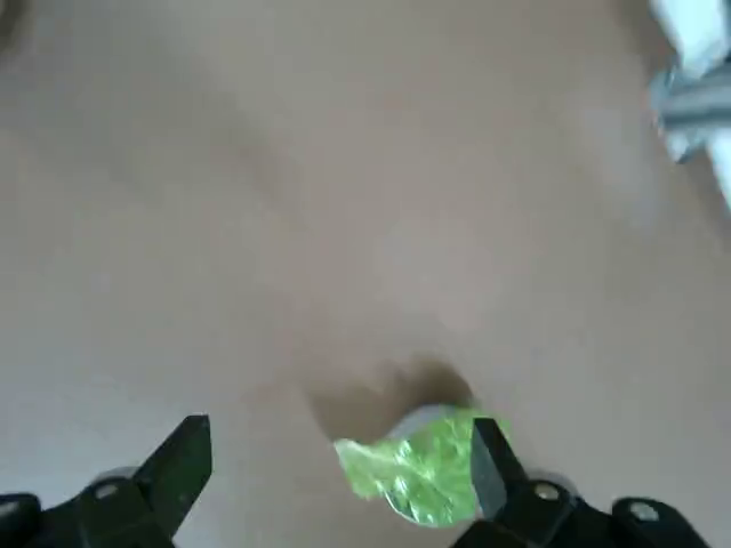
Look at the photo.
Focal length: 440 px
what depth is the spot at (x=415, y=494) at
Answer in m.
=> 0.405
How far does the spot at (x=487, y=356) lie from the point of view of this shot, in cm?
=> 43.5
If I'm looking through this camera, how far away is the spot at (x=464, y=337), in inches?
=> 16.8
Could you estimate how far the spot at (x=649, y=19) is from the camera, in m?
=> 0.376
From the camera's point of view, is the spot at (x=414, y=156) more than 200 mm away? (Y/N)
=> Y
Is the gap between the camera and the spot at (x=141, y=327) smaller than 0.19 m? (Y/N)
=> N
